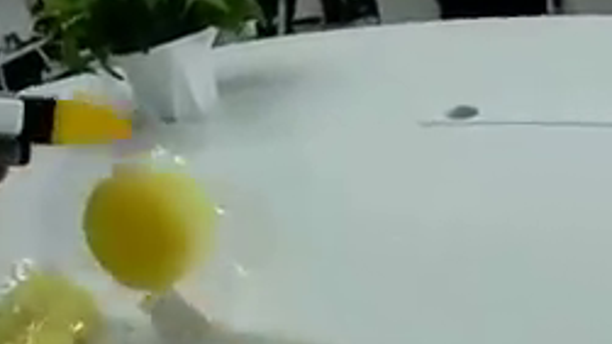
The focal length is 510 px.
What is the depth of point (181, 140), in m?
0.720
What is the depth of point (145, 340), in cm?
35.5
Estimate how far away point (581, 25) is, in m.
0.822
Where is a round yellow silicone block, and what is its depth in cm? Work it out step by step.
Pixel: (149, 225)
Endpoints: (100, 265), (196, 182)
Apparent size = √((196 − 100)² + (265 − 182)²) = 127 px
True size ≈ 7.8 cm
Depth = focal length × true size / apparent size = 510 × 7.8 / 127 = 31.3 cm
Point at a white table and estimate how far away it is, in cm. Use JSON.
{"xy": [586, 267], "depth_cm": 30.1}
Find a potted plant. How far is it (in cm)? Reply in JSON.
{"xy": [147, 3], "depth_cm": 68.9}
